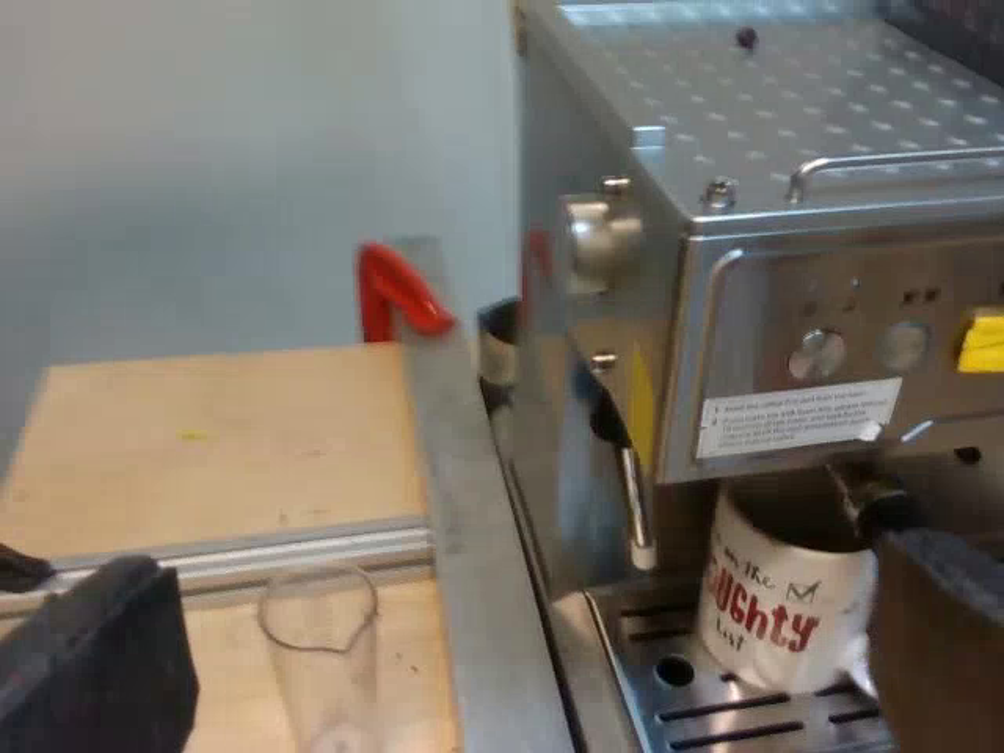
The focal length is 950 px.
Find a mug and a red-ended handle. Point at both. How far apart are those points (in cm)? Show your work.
Mug: at (782, 612), depth ≈ 42.6 cm
Red-ended handle: at (388, 281), depth ≈ 73.5 cm
Difference across the image ≈ 28.6 cm
Depth difference = 73.5 - 42.6 = 30.9 cm
Total distance = √(difference across the image² + depth difference²) = √(28.6² + 30.9²) = 42.1 cm
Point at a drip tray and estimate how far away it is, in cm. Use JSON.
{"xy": [684, 705], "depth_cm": 44.9}
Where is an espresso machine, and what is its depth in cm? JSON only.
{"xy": [764, 179], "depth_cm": 28.5}
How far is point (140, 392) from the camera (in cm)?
72.1
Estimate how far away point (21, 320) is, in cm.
97.0
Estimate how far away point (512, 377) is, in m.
0.643
